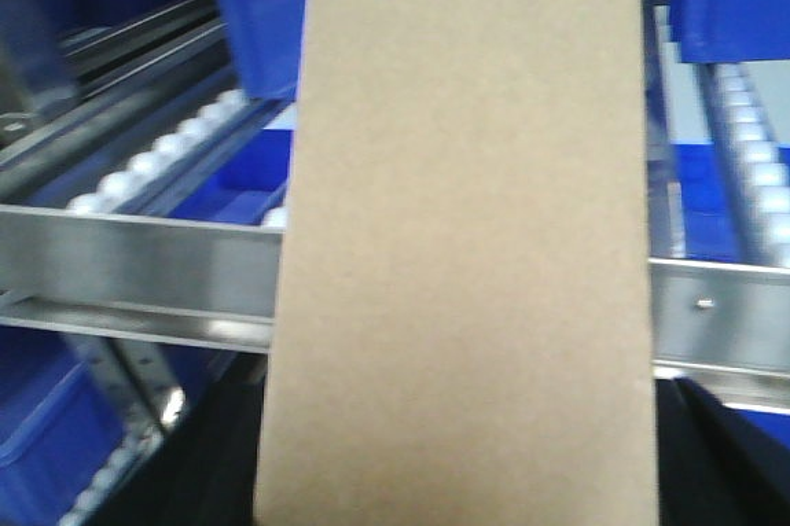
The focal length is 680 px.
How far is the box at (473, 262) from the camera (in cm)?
9.3
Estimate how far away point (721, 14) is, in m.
0.625
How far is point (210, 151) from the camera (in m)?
0.649
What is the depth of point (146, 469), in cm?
8.6
